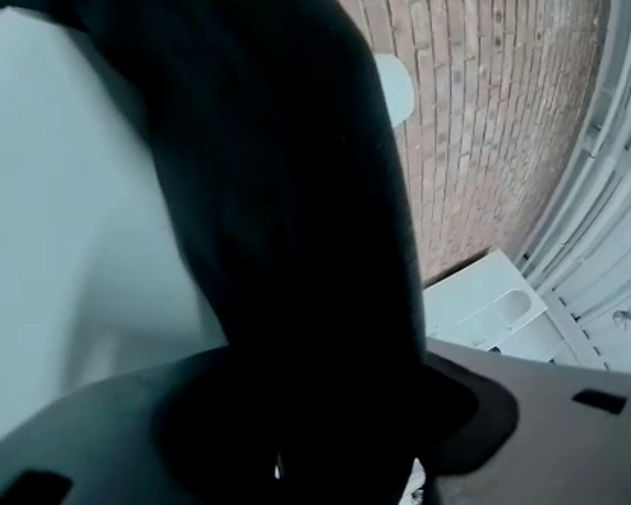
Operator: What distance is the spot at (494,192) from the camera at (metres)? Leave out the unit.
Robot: 0.980
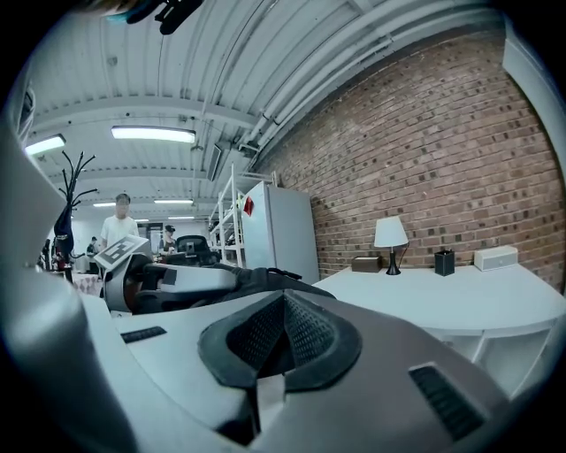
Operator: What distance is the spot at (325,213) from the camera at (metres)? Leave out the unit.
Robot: 1.298
